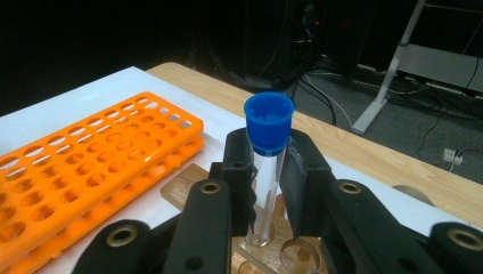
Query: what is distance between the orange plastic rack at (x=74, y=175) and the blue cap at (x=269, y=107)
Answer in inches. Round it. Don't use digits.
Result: Ten inches
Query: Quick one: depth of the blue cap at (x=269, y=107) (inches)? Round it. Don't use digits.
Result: Three inches
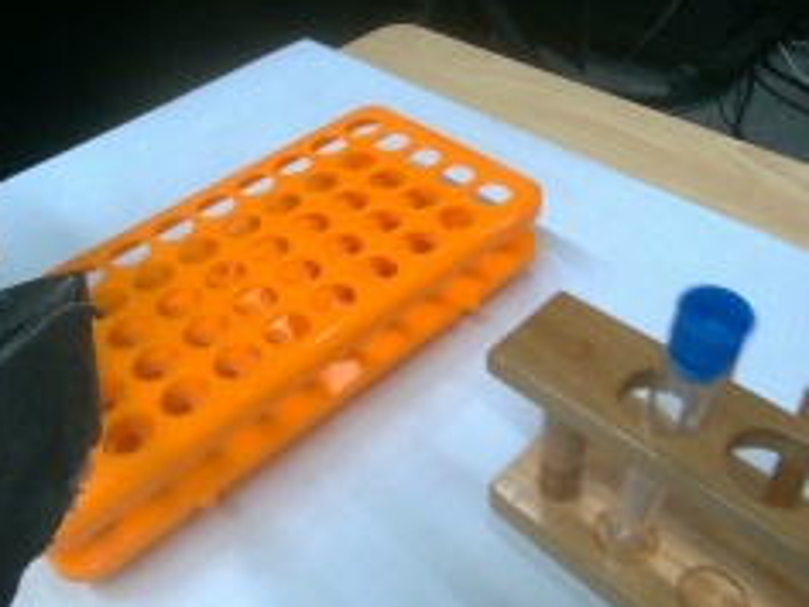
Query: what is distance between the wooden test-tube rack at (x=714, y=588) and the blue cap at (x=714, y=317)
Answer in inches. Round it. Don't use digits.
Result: Four inches
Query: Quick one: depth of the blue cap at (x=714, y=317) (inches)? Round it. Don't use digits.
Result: Six inches
